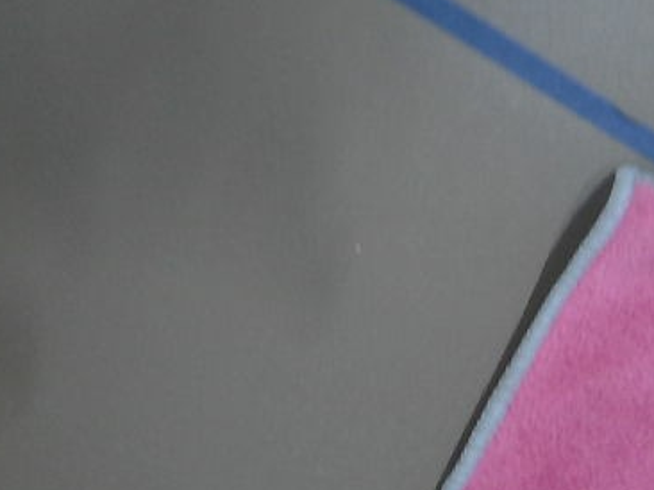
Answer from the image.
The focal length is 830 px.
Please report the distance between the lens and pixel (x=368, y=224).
About 25 centimeters

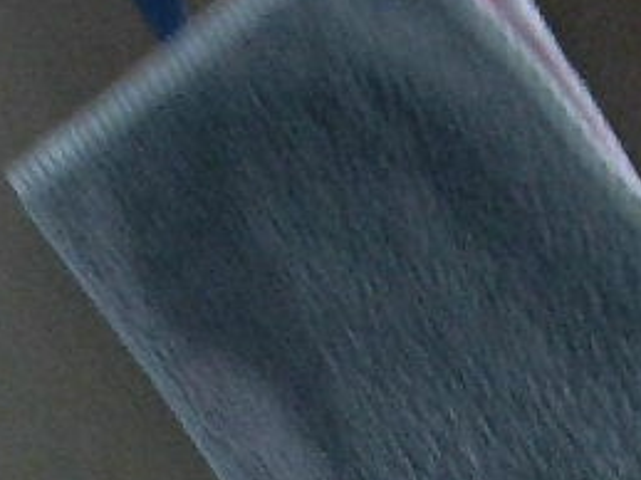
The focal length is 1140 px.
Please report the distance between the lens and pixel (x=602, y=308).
About 23 centimeters

